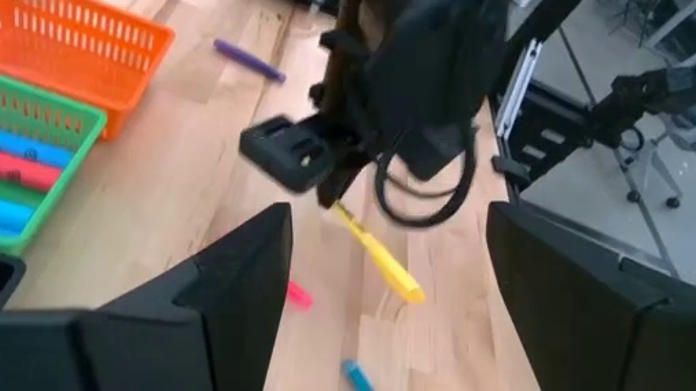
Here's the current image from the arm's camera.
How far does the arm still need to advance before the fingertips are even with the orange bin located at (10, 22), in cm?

30.6cm

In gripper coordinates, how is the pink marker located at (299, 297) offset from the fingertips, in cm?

Left 5.4cm, then down 17.8cm, then forward 19.6cm

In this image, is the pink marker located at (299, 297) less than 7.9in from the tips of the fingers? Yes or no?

No

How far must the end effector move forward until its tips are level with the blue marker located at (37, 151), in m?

0.204m

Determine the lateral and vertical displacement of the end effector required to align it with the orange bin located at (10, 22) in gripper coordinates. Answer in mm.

Left 315mm, then up 27mm

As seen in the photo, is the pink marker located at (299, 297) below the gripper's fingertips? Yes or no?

Yes

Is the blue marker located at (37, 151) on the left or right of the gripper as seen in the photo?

Left

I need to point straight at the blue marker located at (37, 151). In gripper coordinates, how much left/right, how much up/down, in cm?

Left 24.2cm, then down 5.7cm

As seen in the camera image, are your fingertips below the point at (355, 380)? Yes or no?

No

